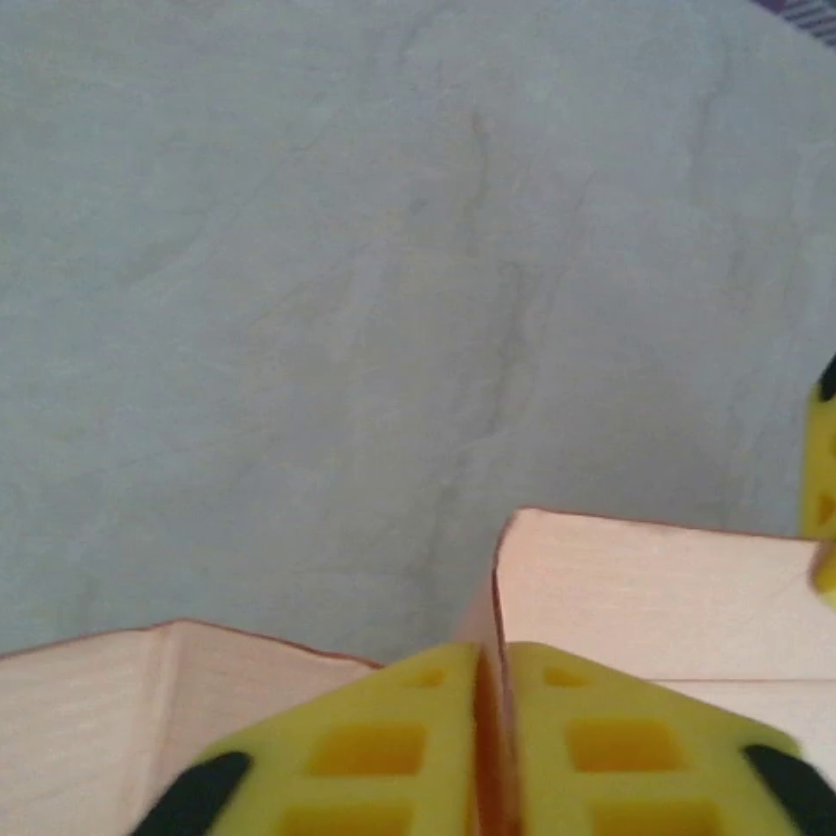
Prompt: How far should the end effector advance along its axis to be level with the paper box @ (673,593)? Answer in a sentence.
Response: Projected onto the approach axis, the distance from the fingertips to the paper box @ (673,593) comes to 1.1 in.

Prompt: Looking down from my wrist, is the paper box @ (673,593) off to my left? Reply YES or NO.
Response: NO

